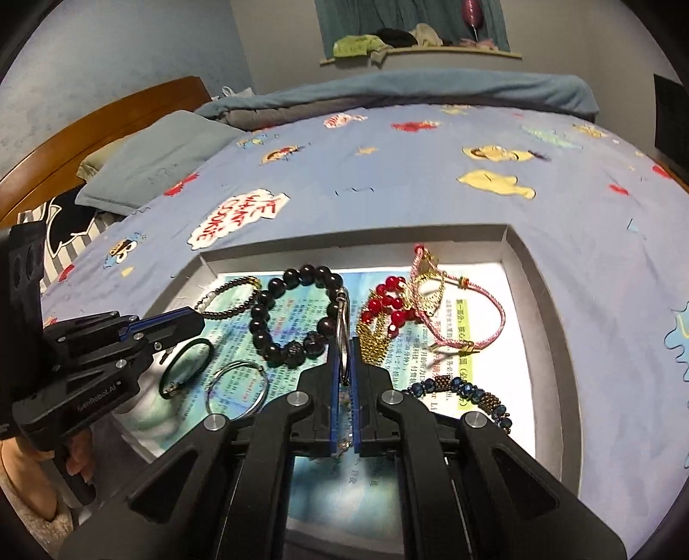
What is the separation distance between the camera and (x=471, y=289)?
0.541 feet

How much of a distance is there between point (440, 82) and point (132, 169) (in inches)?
45.02

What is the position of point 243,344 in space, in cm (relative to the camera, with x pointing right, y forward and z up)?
(-7.3, 18.5, -4.6)

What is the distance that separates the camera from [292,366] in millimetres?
159

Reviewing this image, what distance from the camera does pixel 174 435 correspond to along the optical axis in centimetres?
13.1

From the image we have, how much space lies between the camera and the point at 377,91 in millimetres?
817

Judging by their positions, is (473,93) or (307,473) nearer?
(307,473)

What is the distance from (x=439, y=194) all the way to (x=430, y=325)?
0.610 feet

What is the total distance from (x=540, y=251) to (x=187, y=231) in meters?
0.466

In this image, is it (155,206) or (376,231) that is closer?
(376,231)

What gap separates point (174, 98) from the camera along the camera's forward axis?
1.043 meters

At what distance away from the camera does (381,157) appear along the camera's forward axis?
0.407m

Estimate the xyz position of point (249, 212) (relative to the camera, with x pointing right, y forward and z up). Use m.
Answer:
(-0.134, 0.360, 0.101)

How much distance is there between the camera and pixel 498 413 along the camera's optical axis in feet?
0.328

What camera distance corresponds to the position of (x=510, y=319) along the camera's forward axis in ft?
0.453

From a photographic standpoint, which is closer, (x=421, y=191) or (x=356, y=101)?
(x=421, y=191)

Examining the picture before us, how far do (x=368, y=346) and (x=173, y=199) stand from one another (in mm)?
610

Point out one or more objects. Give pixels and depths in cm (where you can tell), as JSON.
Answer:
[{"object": "thin metal ring", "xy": [342, 323]}, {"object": "pillow", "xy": [159, 155], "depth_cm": 70.0}, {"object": "grey tray", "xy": [523, 259], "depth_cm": 13.6}, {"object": "wire hoop", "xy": [236, 387]}, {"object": "blue bead bracelet", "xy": [460, 387]}, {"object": "big black bead bracelet", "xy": [296, 319]}]
